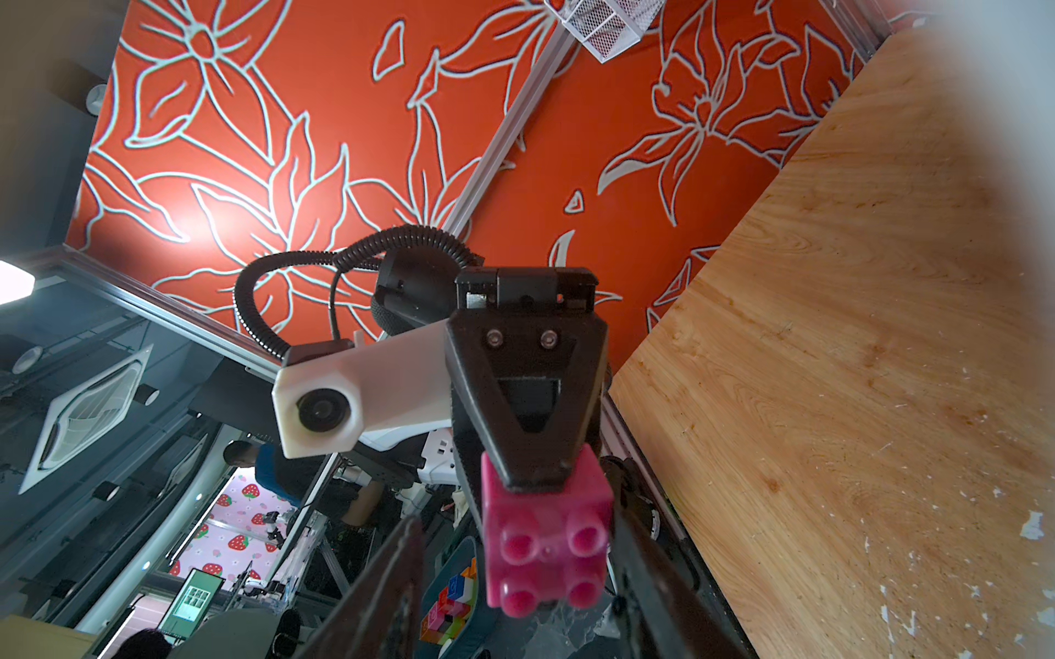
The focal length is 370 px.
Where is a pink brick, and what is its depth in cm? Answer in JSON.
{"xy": [544, 531], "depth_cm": 8.5}
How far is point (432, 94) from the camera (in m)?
0.597
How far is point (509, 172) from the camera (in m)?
0.649
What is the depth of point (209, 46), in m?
0.534
